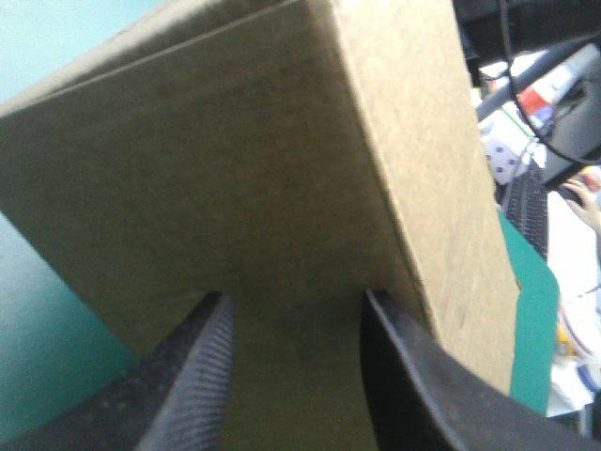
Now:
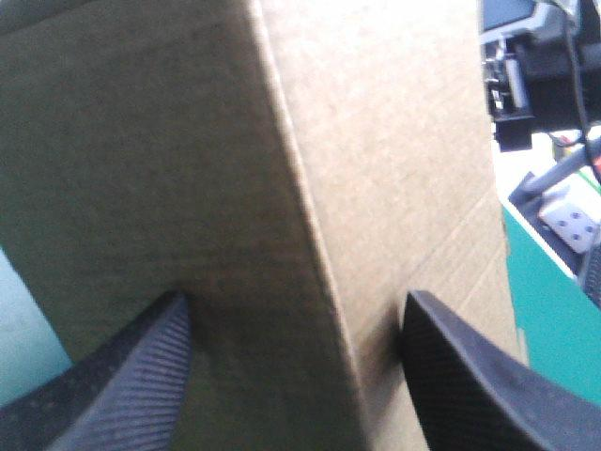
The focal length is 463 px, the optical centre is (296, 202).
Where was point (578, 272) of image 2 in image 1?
[501, 202]
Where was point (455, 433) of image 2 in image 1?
on the gripper
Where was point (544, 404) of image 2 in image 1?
on the gripper
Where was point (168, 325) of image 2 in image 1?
on the gripper
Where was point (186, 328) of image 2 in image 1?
on the gripper
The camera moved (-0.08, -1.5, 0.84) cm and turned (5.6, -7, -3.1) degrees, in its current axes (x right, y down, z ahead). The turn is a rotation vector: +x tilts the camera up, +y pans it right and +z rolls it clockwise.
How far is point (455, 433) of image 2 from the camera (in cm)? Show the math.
Match in image 1: it moves with the camera, so can't triangulate
Depth ~ 8.7 cm
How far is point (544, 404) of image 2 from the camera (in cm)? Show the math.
Match in image 1: it moves with the camera, so can't triangulate
Depth ~ 7.0 cm
